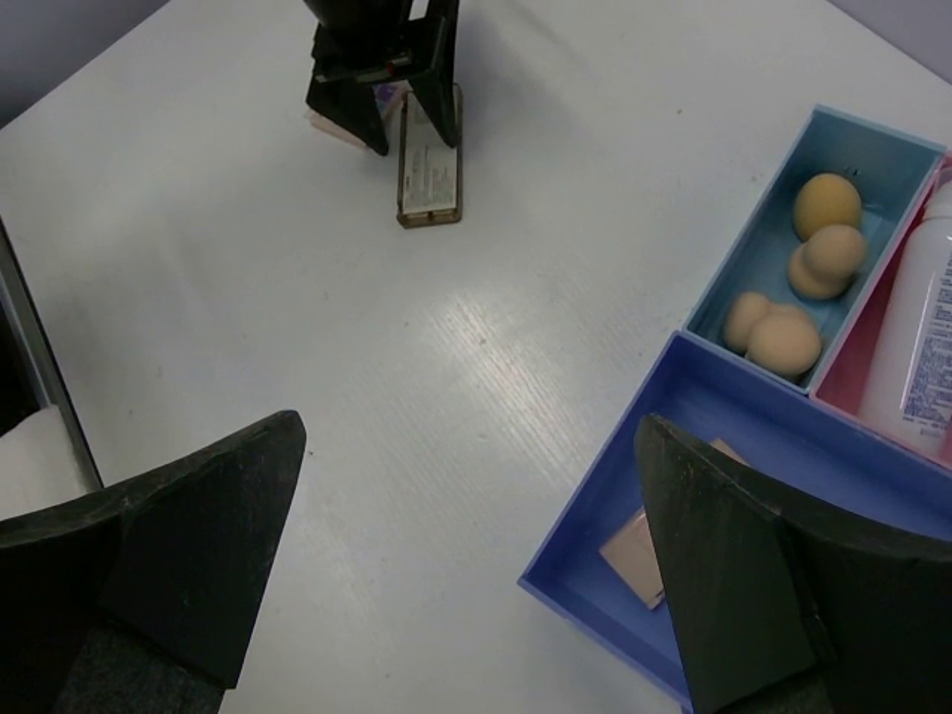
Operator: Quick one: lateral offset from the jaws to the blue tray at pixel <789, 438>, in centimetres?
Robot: right by 19.3
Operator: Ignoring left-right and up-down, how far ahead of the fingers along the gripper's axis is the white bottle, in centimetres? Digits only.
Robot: 10.1
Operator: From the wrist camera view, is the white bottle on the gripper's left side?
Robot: no
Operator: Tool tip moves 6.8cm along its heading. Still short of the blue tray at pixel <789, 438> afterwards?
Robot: yes
